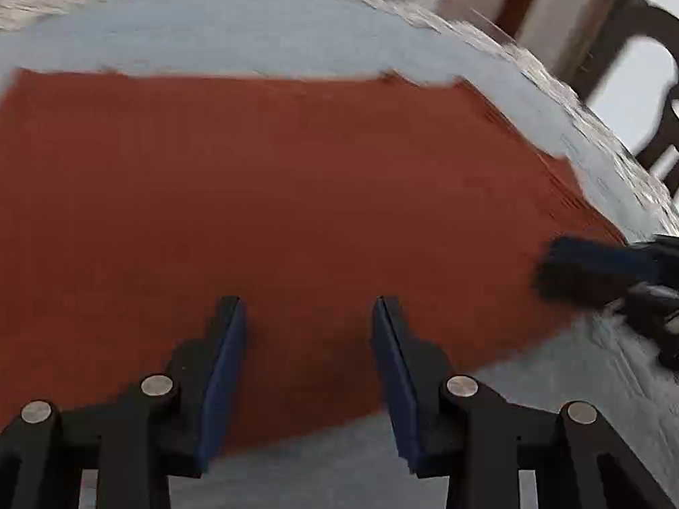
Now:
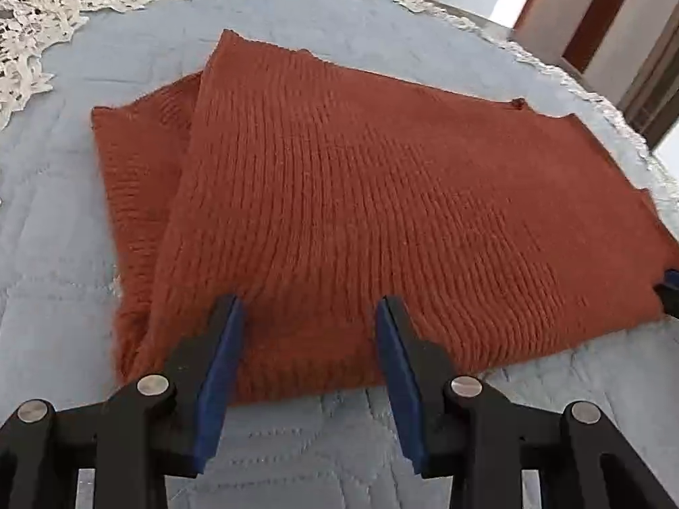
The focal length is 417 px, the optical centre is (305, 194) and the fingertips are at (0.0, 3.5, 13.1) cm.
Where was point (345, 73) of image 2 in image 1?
[157, 84]
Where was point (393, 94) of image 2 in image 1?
[217, 95]
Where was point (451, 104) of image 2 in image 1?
[298, 92]
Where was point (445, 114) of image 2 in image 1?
[289, 107]
